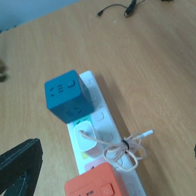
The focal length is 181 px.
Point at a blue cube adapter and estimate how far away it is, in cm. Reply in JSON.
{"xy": [68, 96], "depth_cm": 27.8}
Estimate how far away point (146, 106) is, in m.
0.340
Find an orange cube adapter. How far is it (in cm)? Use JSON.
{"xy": [95, 184], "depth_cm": 19.9}
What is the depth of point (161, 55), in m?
0.406
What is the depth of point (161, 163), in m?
0.279
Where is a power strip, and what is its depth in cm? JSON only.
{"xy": [101, 113], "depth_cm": 31.6}
